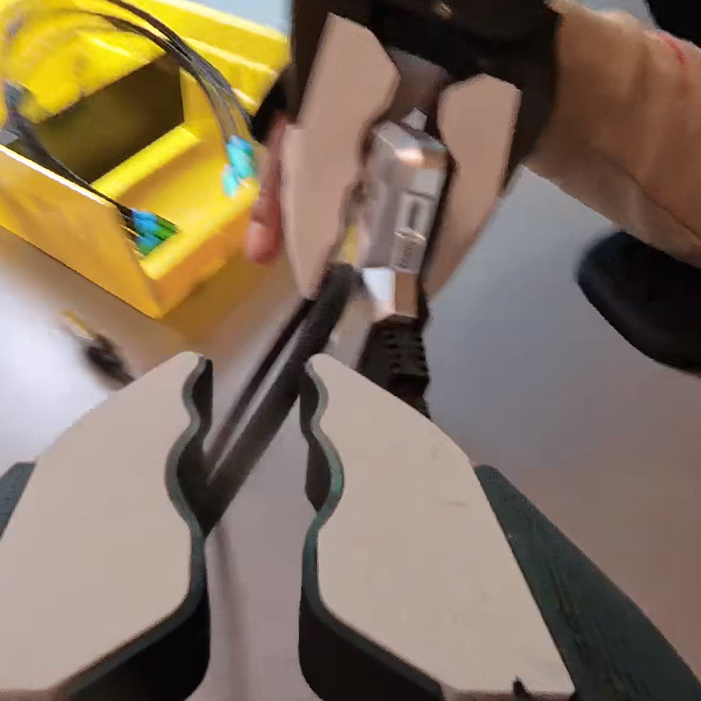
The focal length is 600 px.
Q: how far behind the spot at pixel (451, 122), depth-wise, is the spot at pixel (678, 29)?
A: About 78 cm.
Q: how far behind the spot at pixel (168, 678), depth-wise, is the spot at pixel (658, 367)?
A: About 34 cm.
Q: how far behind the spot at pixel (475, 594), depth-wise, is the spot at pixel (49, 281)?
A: About 35 cm.
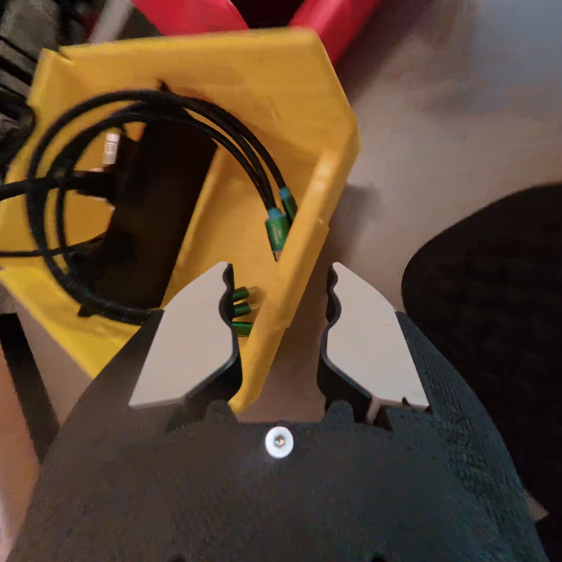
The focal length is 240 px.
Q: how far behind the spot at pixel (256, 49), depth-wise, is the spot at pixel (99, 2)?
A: About 167 cm.
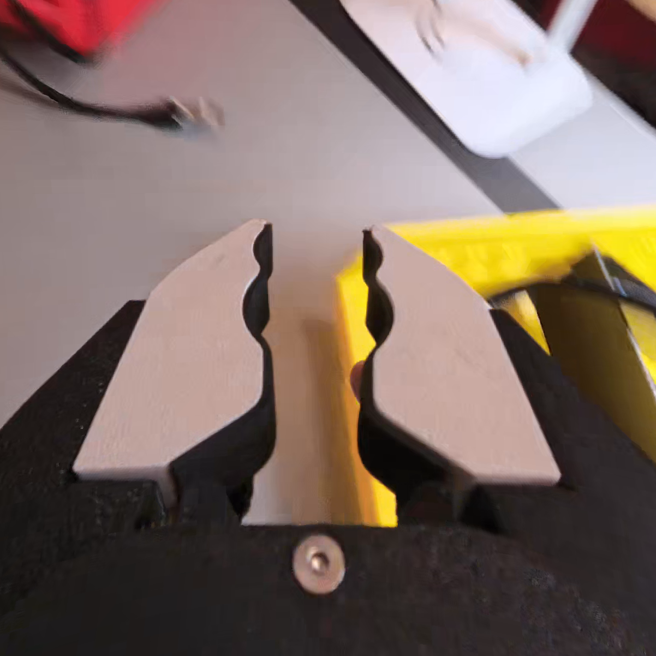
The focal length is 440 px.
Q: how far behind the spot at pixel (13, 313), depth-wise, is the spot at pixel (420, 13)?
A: About 11 cm.
